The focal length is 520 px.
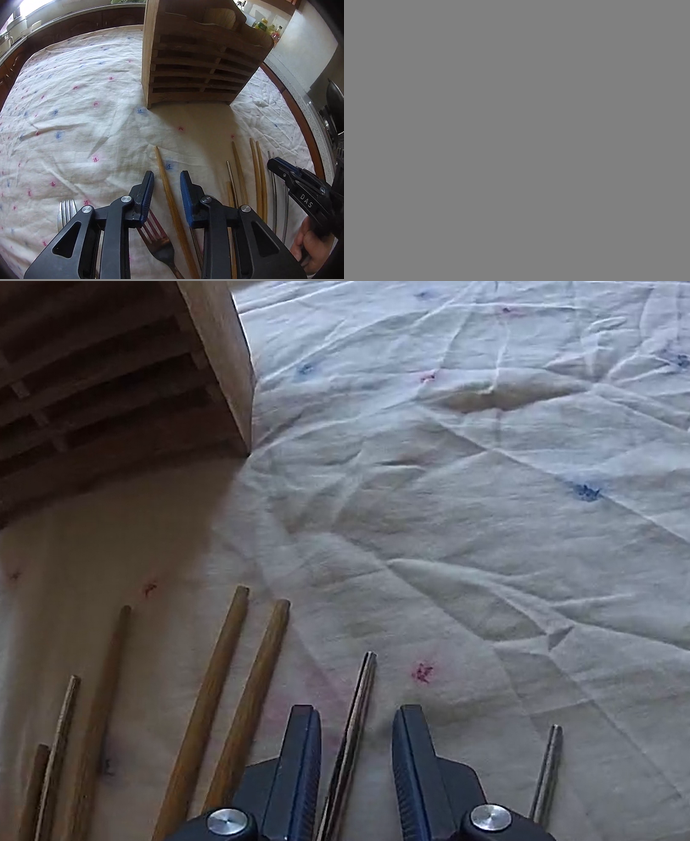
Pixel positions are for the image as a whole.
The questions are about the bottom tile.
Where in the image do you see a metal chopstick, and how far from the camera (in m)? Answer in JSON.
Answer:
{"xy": [336, 800], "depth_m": 0.117}

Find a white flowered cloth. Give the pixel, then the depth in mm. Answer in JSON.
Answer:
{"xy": [595, 447], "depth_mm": 163}

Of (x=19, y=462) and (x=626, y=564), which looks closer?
(x=626, y=564)

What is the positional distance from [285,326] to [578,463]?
169 mm

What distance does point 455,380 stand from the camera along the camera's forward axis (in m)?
0.198

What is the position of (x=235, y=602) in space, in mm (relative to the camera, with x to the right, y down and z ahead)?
(-33, 12, 154)

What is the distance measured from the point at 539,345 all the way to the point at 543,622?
13.5 cm

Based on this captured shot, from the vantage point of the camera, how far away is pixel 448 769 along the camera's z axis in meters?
0.094

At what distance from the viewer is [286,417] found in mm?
205

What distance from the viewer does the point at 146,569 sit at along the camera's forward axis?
17.3cm

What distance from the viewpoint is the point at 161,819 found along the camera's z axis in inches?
4.68

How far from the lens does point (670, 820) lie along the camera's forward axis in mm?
94

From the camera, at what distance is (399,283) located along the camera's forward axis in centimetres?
25.9

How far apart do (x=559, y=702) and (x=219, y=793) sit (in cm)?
8.9

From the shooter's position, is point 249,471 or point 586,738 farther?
point 249,471

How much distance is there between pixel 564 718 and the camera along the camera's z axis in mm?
116

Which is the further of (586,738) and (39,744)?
(39,744)

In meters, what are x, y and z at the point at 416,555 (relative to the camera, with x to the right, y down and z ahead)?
(0.021, -0.002, 0.153)

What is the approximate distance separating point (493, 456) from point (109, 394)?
0.138 metres
